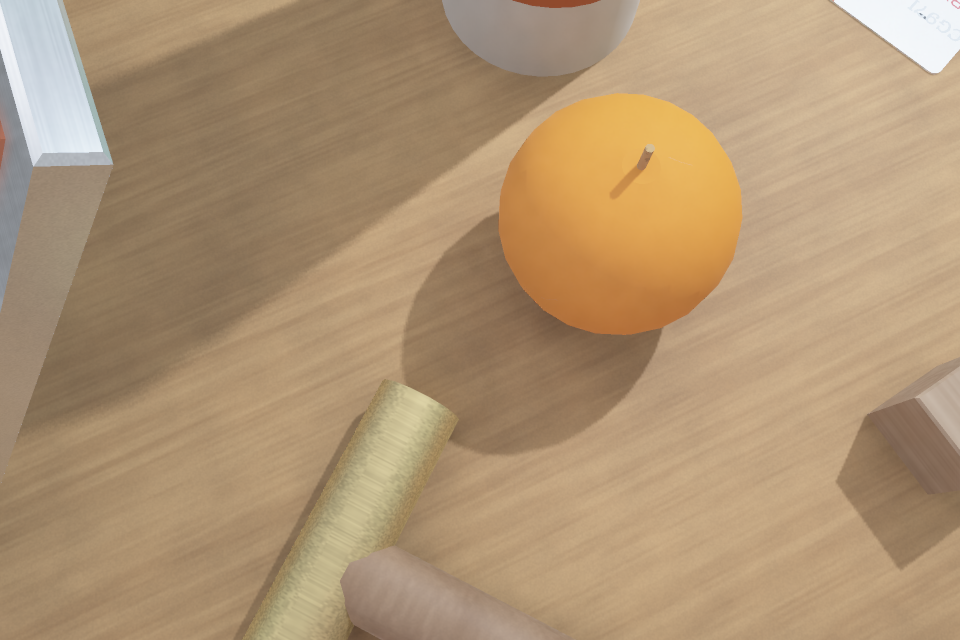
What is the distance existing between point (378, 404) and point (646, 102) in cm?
11.8

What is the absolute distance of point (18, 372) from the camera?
13.3cm

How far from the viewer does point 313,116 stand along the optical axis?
0.30m

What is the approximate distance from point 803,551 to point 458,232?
0.15 m

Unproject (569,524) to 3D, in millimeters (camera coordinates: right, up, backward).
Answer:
(29, -65, -263)

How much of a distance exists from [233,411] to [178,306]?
0.136 ft

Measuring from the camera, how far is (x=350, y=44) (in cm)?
30.9

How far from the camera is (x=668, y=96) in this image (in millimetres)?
307

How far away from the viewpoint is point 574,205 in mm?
225

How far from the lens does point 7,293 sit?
0.11m

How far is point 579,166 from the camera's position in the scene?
0.23 metres

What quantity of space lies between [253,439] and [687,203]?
154 millimetres

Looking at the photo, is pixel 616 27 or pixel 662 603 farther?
pixel 616 27

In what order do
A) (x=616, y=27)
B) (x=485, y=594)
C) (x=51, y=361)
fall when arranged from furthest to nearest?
1. (x=616, y=27)
2. (x=51, y=361)
3. (x=485, y=594)

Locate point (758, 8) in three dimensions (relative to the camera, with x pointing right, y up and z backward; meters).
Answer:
(0.108, 0.121, -0.319)

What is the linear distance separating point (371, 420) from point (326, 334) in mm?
44

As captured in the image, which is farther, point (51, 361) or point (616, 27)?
point (616, 27)

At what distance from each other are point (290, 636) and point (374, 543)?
3.3 centimetres

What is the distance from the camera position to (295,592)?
23.0cm

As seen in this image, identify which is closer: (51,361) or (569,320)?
(569,320)

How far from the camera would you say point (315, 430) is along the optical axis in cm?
26.9

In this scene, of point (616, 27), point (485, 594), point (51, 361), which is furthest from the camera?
point (616, 27)

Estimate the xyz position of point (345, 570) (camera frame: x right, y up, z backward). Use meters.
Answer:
(-0.038, -0.071, -0.233)
